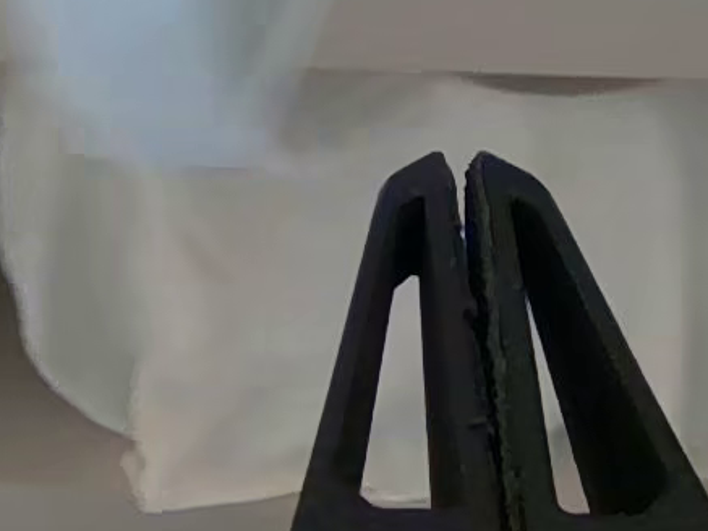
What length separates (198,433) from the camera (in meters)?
0.76

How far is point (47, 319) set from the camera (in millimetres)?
745

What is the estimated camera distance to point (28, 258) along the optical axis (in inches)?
27.98

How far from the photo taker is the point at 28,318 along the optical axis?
2.455ft

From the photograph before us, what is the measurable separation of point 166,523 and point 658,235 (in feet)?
1.40

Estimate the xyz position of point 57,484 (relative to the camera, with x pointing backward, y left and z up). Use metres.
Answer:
(-0.789, 0.219, -0.162)

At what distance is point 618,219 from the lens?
62.4 cm

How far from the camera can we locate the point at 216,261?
27.33 inches

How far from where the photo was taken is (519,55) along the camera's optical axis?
0.45 meters

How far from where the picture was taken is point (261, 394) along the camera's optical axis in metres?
0.74

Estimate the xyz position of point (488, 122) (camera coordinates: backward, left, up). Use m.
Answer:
(-0.595, -0.075, 0.081)

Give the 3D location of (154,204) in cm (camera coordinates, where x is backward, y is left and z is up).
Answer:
(-67.6, 12.7, 3.9)

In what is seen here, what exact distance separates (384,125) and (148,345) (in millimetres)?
252

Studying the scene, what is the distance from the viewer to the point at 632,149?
0.59 meters
